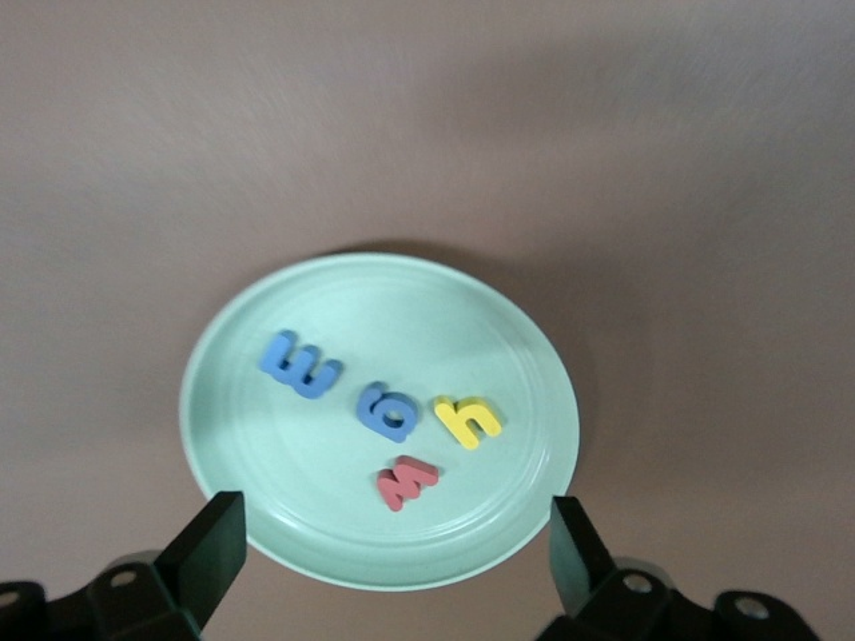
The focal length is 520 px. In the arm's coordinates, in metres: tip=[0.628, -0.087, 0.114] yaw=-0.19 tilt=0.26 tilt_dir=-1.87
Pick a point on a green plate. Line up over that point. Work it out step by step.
Green plate: at (442, 321)
Going straight down, the gripper lands at: (417, 370)
Offset right in the image ≈ 0.014 m
Offset up in the image ≈ 0.029 m
Image right, in the arm's axes = (cos(yaw), sin(yaw)) = (cos(-0.19), sin(-0.19)) = (0.982, -0.189)
Image up, in the arm's axes = (-sin(yaw), cos(yaw)) = (0.189, 0.982)
Move = offset right · image right + offset up · image up = 0.014 · (0.982, -0.189) + 0.029 · (0.189, 0.982) = (0.019, 0.026) m
Goal = tip + move = (0.628, -0.087) + (0.019, 0.026) = (0.647, -0.061) m
Length of the move = √(0.019² + 0.026²) = 0.032 m
Lined up before the move (within 0.02 m)? 0.032 ≥ 0.02, so no
